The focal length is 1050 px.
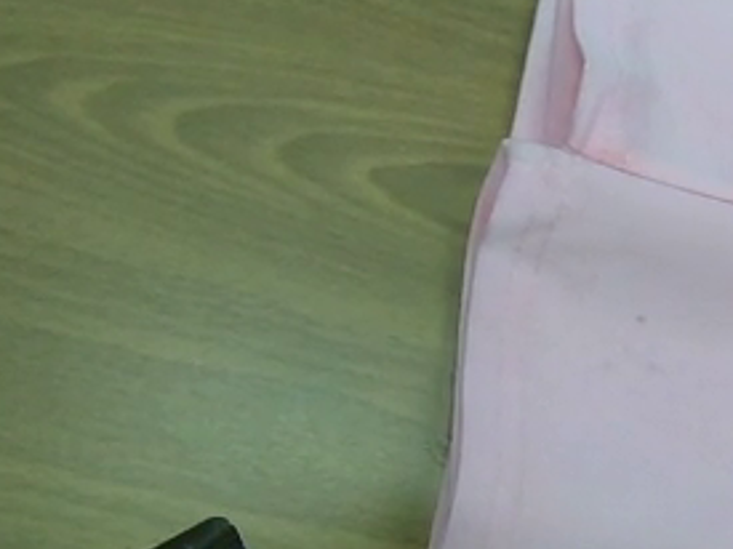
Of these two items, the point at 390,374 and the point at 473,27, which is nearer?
the point at 390,374

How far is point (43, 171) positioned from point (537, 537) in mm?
150

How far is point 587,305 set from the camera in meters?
0.27

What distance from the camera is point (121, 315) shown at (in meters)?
0.27

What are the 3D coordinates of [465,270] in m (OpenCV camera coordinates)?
(0.026, -0.001, 0.269)

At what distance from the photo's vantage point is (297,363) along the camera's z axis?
0.27 meters

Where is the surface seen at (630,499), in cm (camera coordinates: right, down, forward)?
(6.7, 5.7, 25.5)

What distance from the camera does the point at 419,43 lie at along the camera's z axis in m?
0.28

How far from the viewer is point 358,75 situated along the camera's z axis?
11.10 inches

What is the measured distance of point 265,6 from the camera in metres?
0.29

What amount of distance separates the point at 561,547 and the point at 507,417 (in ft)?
0.12

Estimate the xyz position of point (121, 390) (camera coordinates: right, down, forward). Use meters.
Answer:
(-0.058, 0.029, 0.264)

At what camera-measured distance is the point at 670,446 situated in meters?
0.26

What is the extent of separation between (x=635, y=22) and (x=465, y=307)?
91 mm

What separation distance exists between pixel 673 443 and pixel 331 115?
12.1 cm

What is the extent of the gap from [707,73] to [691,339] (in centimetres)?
7.4

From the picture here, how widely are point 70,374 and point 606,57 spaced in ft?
0.52

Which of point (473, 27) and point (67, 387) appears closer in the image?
point (67, 387)

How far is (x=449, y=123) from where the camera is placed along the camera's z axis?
279 millimetres

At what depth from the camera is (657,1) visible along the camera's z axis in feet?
0.93
